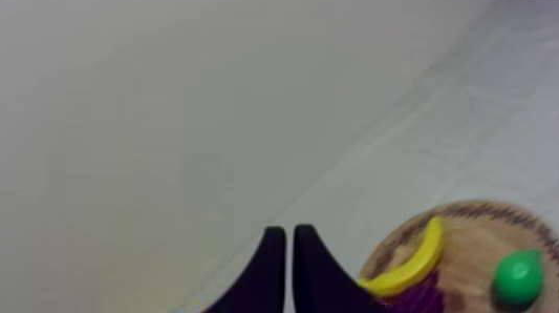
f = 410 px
the point at (185, 123) observed depth (cm)	64.7
foreground pick, the point at (92, 211) vs the point at (490, 12)	point at (92, 211)
the point at (496, 210) camera distance (cm)	57.6
